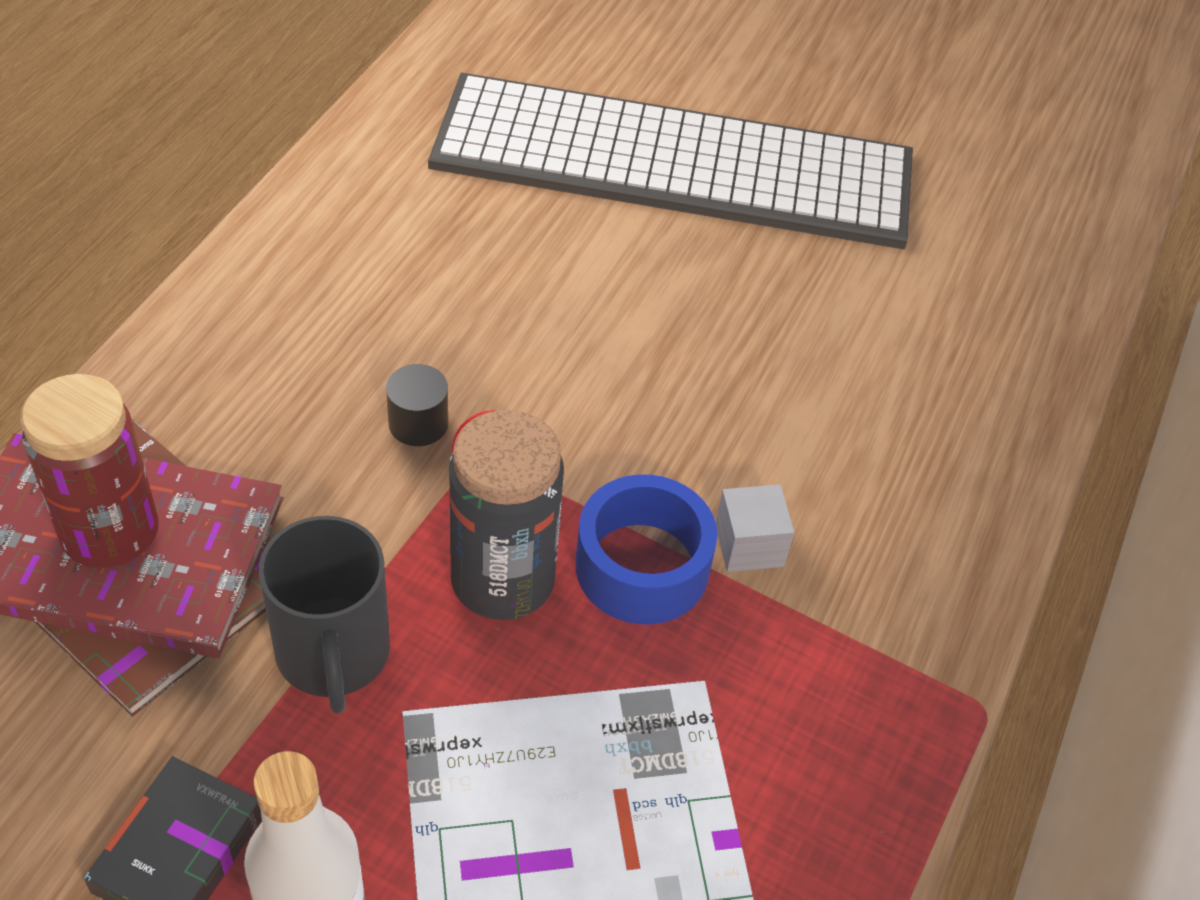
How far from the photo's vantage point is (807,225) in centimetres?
133.2

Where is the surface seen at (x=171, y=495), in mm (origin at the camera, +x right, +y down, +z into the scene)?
(-309, 33, 1081)

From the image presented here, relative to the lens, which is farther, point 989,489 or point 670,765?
point 989,489

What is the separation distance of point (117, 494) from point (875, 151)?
0.767 metres

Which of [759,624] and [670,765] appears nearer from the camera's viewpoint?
[670,765]

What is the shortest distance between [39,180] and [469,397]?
4.348 ft

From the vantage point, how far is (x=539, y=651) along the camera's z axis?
3.456ft

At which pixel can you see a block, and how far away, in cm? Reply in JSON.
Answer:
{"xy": [754, 528], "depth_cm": 107.9}

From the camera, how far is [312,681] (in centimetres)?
100.5

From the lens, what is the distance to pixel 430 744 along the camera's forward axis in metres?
1.003

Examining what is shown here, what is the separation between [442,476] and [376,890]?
0.328m

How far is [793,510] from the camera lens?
45.15 inches

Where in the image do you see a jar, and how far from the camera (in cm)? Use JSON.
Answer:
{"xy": [504, 513], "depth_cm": 96.1}

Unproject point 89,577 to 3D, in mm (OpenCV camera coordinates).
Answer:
(-352, 88, 1033)

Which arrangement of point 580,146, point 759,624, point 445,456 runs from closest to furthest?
point 759,624, point 445,456, point 580,146

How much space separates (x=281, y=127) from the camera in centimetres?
235.1

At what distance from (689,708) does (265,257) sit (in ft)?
1.782

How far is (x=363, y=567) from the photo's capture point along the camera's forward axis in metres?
1.021

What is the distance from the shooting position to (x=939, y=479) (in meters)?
1.176
